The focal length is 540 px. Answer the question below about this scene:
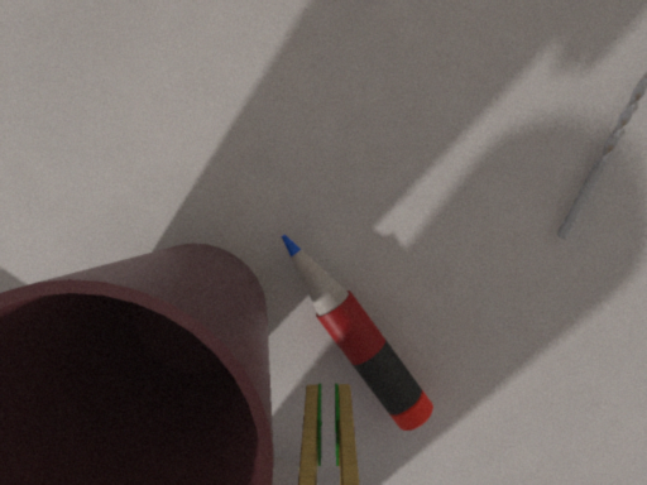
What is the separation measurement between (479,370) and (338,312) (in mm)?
72

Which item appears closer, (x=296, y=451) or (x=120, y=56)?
(x=120, y=56)

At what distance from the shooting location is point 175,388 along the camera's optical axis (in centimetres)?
21.9

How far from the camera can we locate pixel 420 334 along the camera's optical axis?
23.2 centimetres

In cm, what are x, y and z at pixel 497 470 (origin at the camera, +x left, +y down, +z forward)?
(-7.9, 10.3, 24.4)

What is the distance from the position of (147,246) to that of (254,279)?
48 mm

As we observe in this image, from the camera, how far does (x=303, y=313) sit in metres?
0.231

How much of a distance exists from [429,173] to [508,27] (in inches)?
2.50

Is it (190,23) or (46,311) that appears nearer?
(46,311)

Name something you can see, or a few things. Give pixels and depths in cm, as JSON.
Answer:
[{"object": "cup", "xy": [138, 374], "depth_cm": 21.5}, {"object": "marker", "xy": [363, 344], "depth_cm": 21.5}]

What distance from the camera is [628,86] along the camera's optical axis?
21.3cm

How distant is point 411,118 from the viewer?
216 mm

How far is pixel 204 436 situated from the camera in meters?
0.188

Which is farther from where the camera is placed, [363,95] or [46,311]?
[363,95]

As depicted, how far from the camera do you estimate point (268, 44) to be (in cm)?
21.0

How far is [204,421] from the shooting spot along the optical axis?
0.646 feet

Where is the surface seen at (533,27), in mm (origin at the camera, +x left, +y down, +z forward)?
(-82, -84, 209)

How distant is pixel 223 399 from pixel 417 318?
87mm
